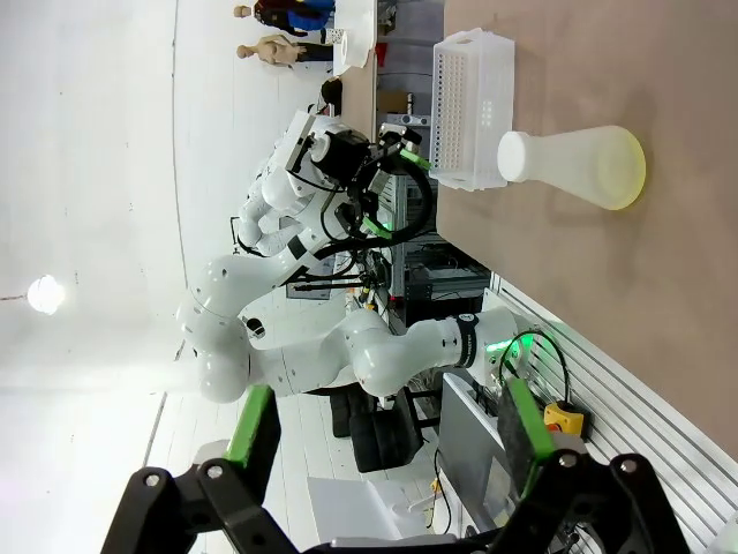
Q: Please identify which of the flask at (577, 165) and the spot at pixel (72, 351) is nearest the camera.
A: The closer one is the flask at (577, 165).
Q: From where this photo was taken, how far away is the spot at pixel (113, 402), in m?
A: Roughly 3.283 m.
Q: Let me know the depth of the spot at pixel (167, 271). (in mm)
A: Approximately 4486 mm.
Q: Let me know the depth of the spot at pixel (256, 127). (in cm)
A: Estimated at 417.2 cm.
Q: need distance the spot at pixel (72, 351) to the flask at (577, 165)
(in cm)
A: Straight line: 504.7 cm.
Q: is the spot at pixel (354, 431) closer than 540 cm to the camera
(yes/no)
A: Yes
